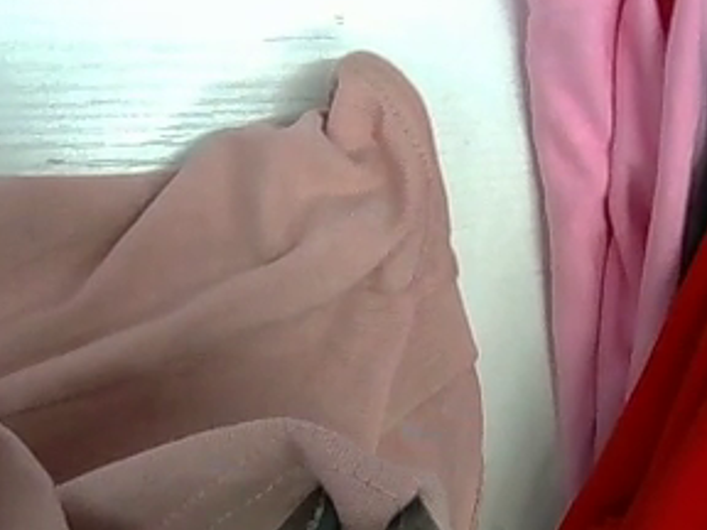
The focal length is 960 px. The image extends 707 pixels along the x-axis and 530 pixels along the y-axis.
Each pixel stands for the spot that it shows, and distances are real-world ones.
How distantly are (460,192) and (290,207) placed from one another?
58 millimetres

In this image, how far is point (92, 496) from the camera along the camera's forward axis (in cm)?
15.3

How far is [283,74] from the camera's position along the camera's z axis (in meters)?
0.24

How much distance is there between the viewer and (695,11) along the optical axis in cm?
22.9

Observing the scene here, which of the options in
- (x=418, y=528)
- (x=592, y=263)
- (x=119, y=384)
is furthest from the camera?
(x=592, y=263)

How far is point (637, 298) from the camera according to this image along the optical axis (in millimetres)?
255

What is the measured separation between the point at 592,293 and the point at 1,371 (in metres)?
0.15

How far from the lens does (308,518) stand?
0.416ft

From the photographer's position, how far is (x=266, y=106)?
0.769 ft

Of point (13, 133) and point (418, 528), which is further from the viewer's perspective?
point (13, 133)

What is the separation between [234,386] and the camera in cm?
21.5

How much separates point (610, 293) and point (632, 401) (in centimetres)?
3.7

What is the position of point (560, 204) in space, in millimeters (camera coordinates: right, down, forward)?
(54, -15, 254)

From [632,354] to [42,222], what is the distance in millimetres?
149

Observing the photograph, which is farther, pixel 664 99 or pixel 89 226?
pixel 664 99

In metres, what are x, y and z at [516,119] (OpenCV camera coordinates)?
(0.043, -0.038, 0.258)

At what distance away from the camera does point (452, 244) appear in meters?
0.25

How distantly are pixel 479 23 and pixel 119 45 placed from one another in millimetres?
89

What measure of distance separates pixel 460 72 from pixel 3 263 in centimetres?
12.0

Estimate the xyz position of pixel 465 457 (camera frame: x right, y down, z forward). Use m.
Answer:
(0.029, 0.049, 0.241)

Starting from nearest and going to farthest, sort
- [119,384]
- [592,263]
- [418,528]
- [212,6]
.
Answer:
[418,528], [119,384], [212,6], [592,263]

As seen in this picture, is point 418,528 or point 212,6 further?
point 212,6

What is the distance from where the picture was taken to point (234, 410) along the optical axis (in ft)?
0.71
